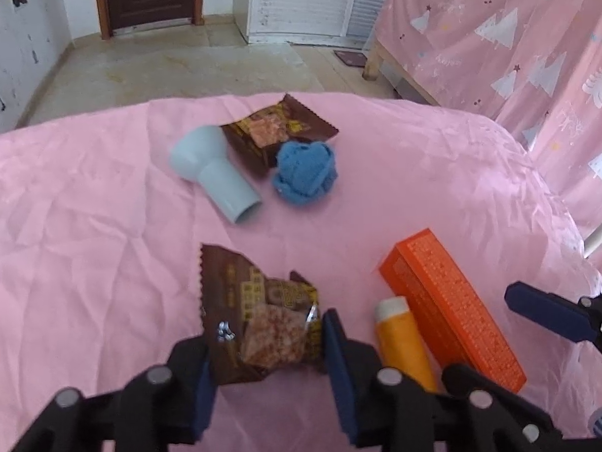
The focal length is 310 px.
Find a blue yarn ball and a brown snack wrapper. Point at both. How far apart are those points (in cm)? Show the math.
Blue yarn ball: pixel (304, 172), depth ≈ 14.3 cm
Brown snack wrapper: pixel (259, 324), depth ≈ 9.9 cm
Offset in the image plane ≈ 6.2 cm
Depth offset = 14.3 - 9.9 = 4.4 cm
Straight-line distance = √(offset in the image plane² + depth offset²) = √(6.2² + 4.4²) = 7.6 cm
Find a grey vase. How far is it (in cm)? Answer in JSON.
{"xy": [213, 172], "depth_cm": 14.5}
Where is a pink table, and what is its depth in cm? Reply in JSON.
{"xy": [41, 253], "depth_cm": 12.9}
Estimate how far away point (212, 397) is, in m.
0.09
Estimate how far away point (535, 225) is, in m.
0.17
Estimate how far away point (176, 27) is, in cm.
210.4
